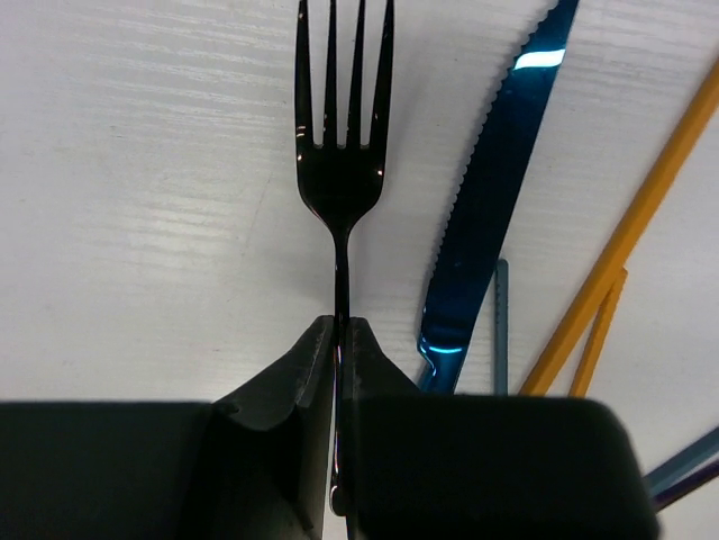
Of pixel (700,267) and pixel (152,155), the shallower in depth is pixel (152,155).
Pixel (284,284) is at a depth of 15.0 cm.
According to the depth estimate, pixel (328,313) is 15.7 cm from the camera.
